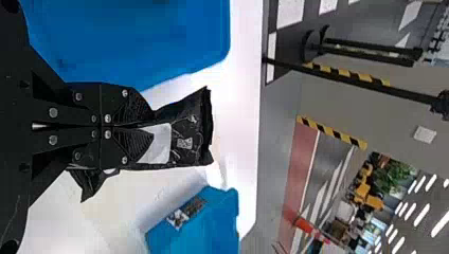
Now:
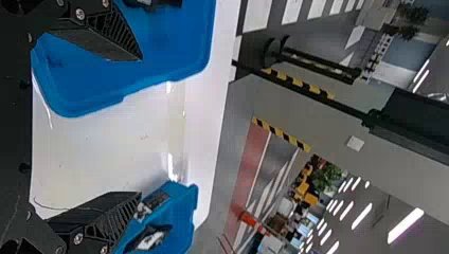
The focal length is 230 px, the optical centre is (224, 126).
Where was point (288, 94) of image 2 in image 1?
[336, 87]
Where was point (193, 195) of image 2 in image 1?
[233, 199]
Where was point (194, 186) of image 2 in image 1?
[233, 190]
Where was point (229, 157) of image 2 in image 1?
[276, 160]
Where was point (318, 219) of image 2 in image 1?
[386, 225]
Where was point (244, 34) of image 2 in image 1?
[278, 30]
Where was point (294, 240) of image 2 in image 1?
[360, 249]
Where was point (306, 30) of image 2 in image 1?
[349, 15]
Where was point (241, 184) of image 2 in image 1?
[292, 188]
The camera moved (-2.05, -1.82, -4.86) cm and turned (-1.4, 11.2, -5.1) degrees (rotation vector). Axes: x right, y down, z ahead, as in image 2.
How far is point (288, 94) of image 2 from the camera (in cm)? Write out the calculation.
Same point in image 1: (336, 87)
Lens distortion: small
Corrected for the turn = (336, 87) rotated by (1.4, -11.2, 5.1) degrees = (288, 92)
Disparity in y = 92 − 94 = -2 px, too small to triangulate
Estimated depth ≈ 250.9 cm
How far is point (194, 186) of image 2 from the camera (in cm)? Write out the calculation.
Same point in image 1: (233, 190)
Lens distortion: small
Corrected for the turn = (233, 190) rotated by (1.4, -11.2, 5.1) degrees = (182, 183)
Disparity in x = 182 − 194 = -12 px
Pixels from centre = 182 − 224 = -42 px
Depth = (focal length × move right − pixels from centre × move ahead) ÷ disparity = (230 × (-2.05) − (-42) × (-4.86)) ÷ (-12) = (-471.5 − 204.12) ÷ (-12) = -675.62 ÷ (-12) = 56.3 cm
